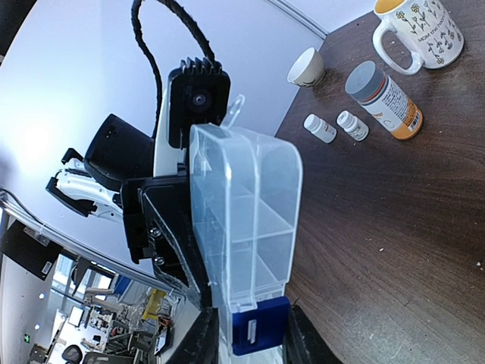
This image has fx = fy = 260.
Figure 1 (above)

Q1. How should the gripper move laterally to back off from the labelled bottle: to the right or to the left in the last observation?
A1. Left

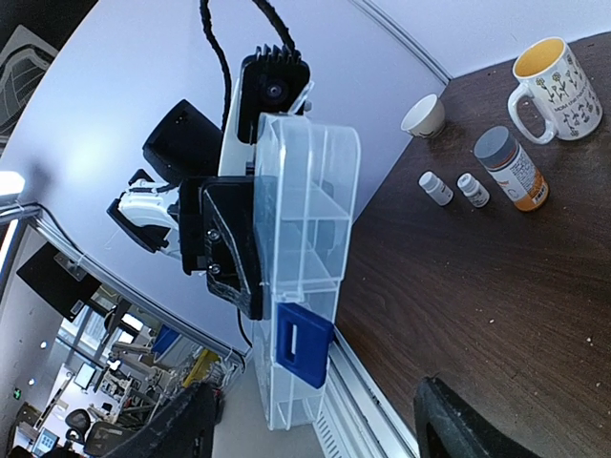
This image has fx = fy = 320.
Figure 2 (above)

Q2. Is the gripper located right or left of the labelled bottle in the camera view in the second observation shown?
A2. Left

